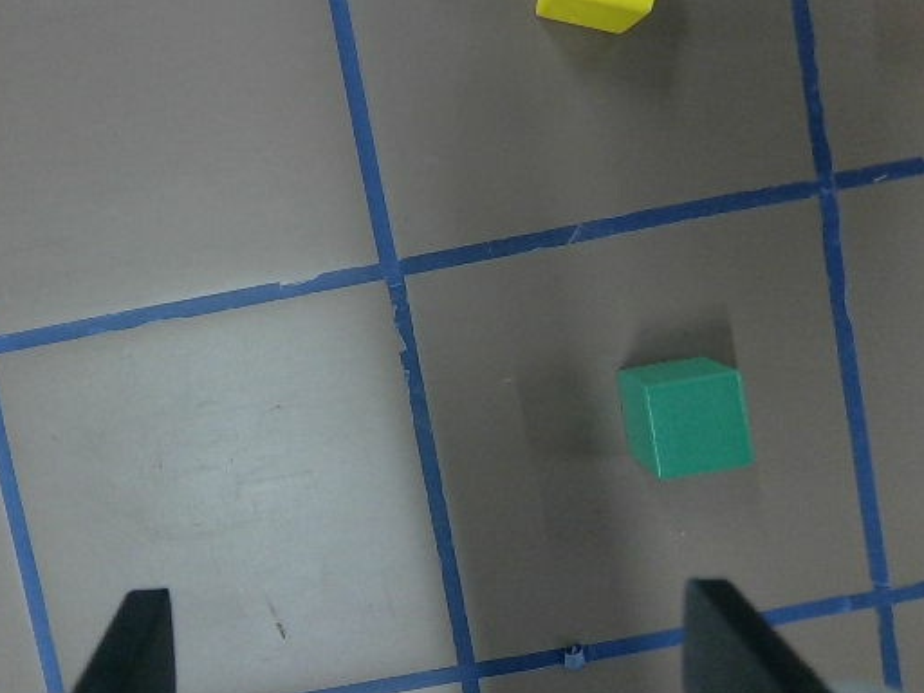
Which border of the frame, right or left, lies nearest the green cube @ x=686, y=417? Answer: right
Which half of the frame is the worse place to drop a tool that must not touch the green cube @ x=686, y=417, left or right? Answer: right
